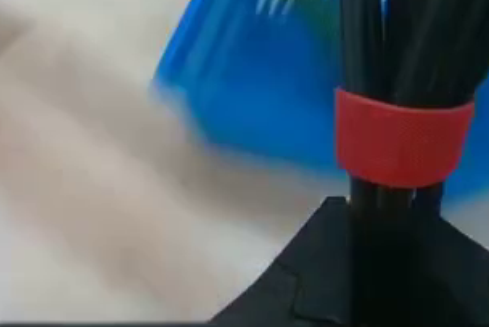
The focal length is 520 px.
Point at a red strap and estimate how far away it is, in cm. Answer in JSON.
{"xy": [396, 142], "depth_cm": 8.3}
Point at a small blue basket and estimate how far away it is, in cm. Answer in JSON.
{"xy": [246, 65], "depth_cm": 27.7}
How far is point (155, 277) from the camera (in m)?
0.218
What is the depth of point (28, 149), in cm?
23.8
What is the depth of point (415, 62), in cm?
8.0
